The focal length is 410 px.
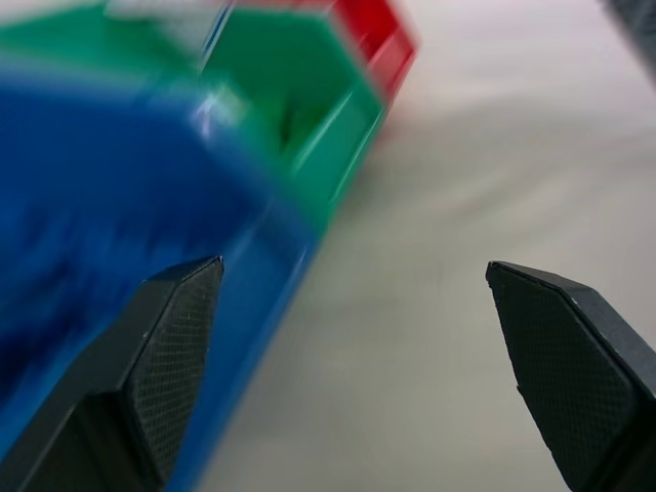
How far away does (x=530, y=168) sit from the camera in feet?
0.836

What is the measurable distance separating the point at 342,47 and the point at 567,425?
0.666 ft

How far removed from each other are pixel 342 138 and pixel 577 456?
16.4 centimetres

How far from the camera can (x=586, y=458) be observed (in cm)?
6.5

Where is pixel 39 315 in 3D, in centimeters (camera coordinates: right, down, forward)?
(-11.2, 2.7, 15.6)

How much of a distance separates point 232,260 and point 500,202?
6.55 inches

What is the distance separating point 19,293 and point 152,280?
12.5cm

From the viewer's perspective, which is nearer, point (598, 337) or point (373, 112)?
point (598, 337)

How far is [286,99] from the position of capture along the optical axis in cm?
23.9

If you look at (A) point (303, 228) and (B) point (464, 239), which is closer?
(A) point (303, 228)

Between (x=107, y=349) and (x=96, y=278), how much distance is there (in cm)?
12.3

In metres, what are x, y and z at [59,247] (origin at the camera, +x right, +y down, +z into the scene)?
(-0.116, 0.000, 0.175)

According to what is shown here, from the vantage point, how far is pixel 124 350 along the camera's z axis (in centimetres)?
6.1

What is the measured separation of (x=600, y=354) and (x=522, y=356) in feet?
0.074

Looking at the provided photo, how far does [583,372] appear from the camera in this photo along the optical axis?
67mm

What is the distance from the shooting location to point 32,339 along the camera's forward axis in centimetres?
14.8

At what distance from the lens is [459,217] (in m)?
0.217

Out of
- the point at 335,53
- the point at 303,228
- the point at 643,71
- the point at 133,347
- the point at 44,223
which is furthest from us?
the point at 643,71

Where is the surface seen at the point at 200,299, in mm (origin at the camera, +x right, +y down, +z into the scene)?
(-26, 11, 83)

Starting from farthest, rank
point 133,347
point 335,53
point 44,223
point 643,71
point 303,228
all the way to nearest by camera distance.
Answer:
point 643,71 → point 335,53 → point 44,223 → point 303,228 → point 133,347

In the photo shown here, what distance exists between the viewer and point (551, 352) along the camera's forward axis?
0.075m

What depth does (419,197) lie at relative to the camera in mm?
232
